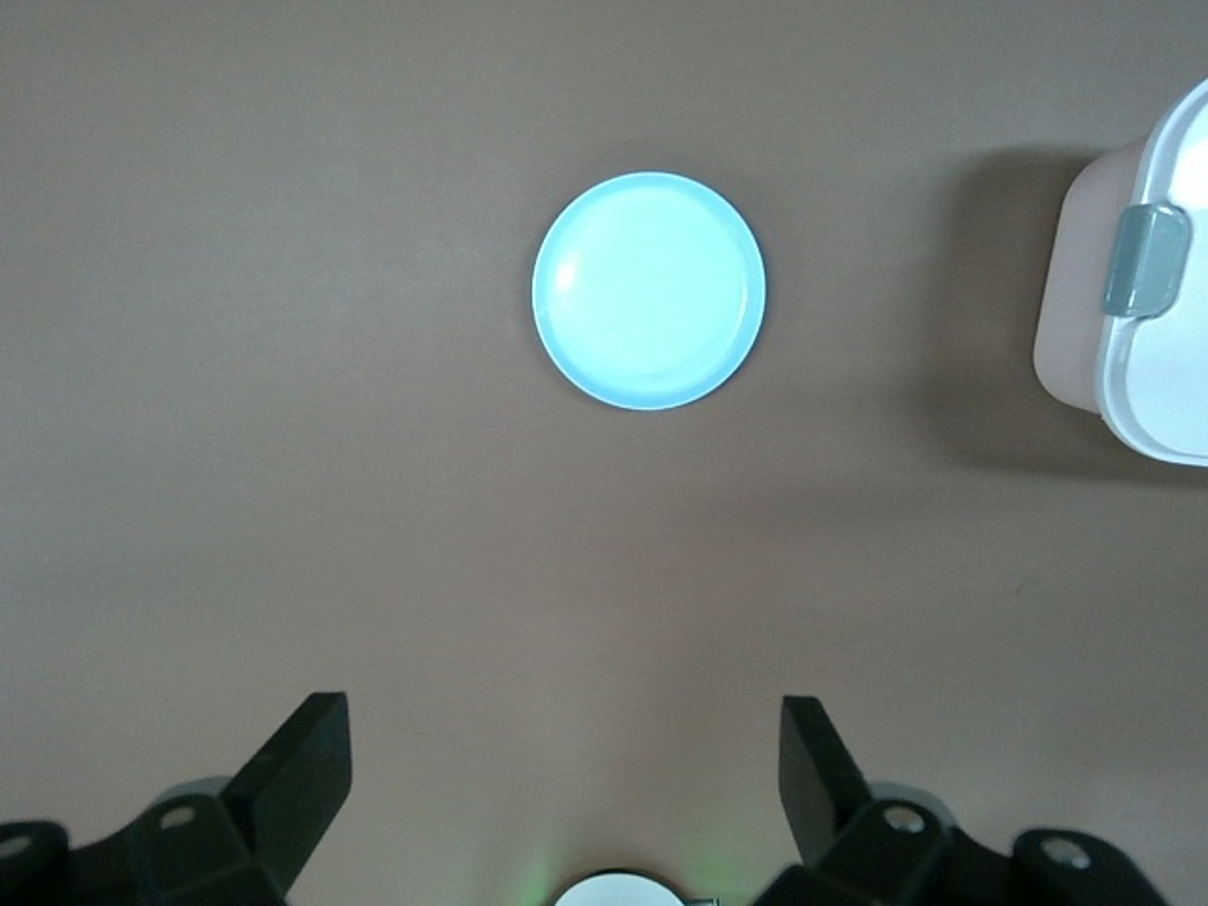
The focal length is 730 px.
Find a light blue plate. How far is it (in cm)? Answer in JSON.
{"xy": [648, 278], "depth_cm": 59.2}
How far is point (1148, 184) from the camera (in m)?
0.43
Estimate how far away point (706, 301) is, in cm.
59.4
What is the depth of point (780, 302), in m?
0.60
